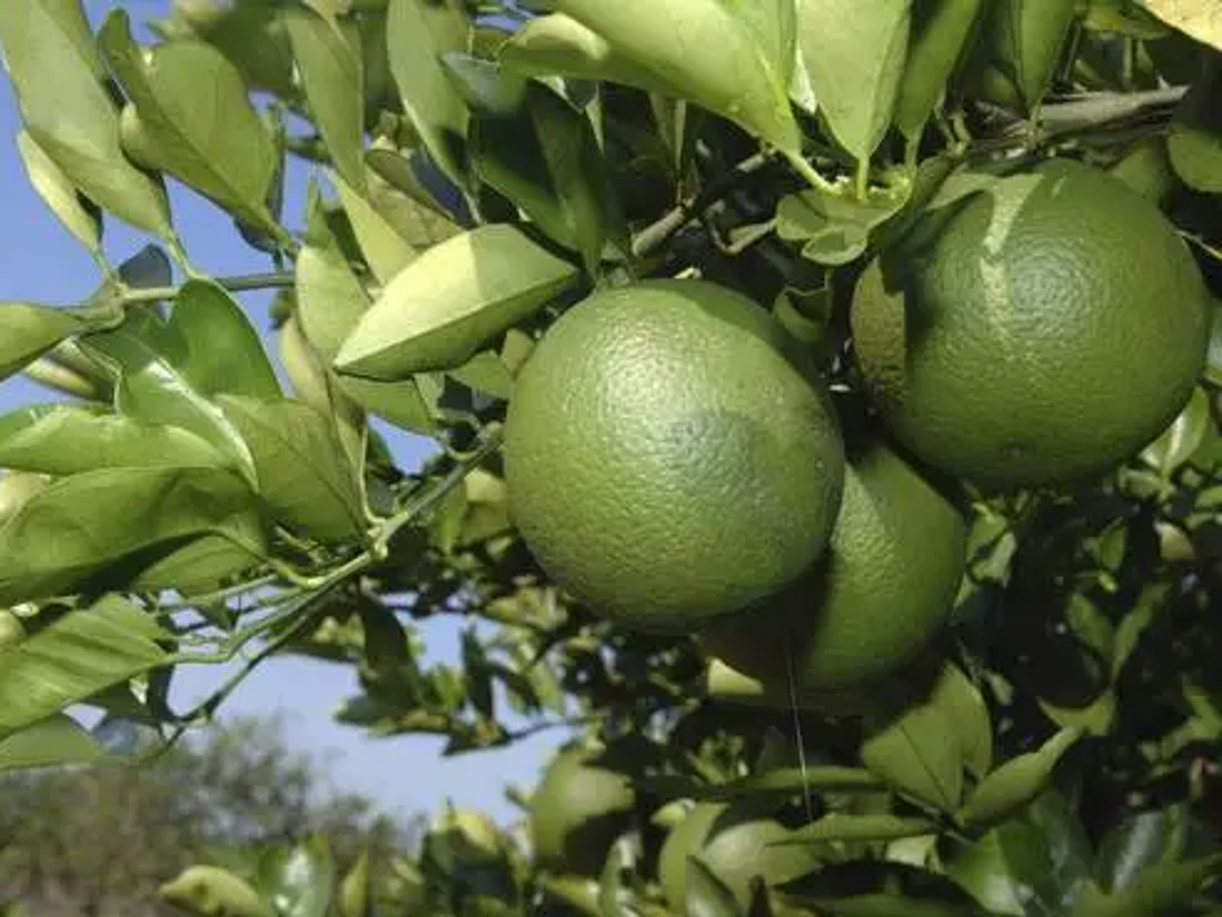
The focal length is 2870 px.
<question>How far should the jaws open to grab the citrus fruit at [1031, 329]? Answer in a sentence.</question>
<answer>That'd be about 7.3 centimetres.</answer>
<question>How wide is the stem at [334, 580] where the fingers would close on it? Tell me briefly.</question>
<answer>Approximately 0.4 centimetres.</answer>
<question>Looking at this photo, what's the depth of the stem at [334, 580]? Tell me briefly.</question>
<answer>Around 63.4 centimetres.</answer>
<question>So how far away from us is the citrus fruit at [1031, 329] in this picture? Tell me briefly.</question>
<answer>Approximately 59.8 centimetres.</answer>
